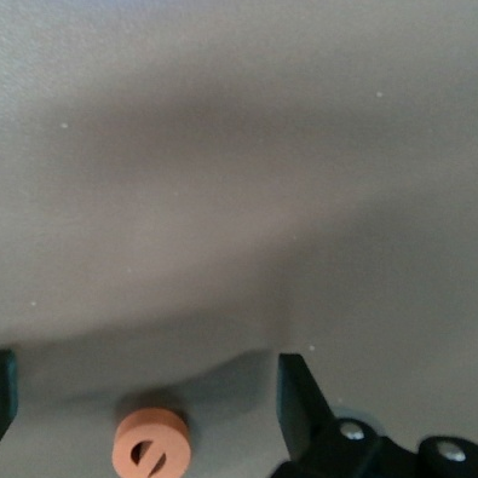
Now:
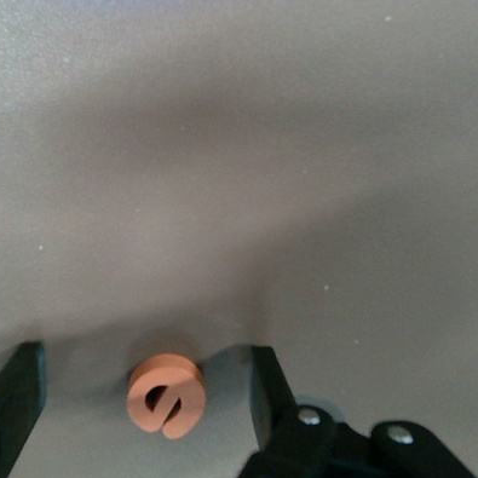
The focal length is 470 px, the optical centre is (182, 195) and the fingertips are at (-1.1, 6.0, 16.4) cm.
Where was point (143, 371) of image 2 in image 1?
[129, 426]
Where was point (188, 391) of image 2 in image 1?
[173, 446]
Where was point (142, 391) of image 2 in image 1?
[127, 446]
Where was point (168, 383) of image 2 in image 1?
[154, 438]
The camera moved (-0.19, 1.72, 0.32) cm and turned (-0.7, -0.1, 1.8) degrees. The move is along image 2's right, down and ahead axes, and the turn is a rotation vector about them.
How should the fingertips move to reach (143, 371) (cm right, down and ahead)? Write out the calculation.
In image 1: (129, 426)
Lens distortion: small
Without the rotation = (129, 426) rotated by (0.7, 0.1, -1.8) degrees = (137, 420)
Disparity in y = 420 - 371 = 49 px
Pixels from centre = 420 - 195 = 225 px
Depth = (focal length · move down - pixels from centre · move ahead) / disparity = (470 · 1.72 - 225 · 0.32) / 49 = (808.4 - 72) / 49 = 736.4 / 49 = 15.0 cm
Right of the camera = (x - centre x) · depth / focal length = (143 - 182) · 15.0 / 470 = -1.2 cm
Down from the camera = (y - centre y) · depth / focal length = (371 - 195) · 15.0 / 470 = 5.6 cm
From the fingertips = (right, down, depth) - fingertips = (-1.2, 5.6, 15.0) - (-1.1, 6.0, 16.4) = (-0.1, -0.4, -1.4) cm
Would closing now pinch that exact spot? yes
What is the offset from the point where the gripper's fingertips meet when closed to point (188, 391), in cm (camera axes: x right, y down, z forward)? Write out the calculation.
In image 1: (173, 446)
Lens distortion: small
Without the rotation = (173, 446) rotated by (0.7, 0.1, -1.8) degrees = (182, 439)
Disparity in y = 439 - 391 = 48 px
Pixels from centre = 439 - 195 = 244 px
Depth = (focal length · move down - pixels from centre · move ahead) / disparity = (470 · 1.72 - 244 · 0.32) / 48 = (808.4 - 78.08) / 48 = 730.32 / 48 = 15.2 cm
Right of the camera = (x - centre x) · depth / focal length = (188 - 182) · 15.2 / 470 = 0.2 cm
Down from the camera = (y - centre y) · depth / focal length = (391 - 195) · 15.2 / 470 = 6.3 cm
From the fingertips = (right, down, depth) - fingertips = (0.2, 6.3, 15.2) - (-1.1, 6.0, 16.4) = (1.3, 0.3, -1.2) cm
Would closing now pinch that exact spot? yes
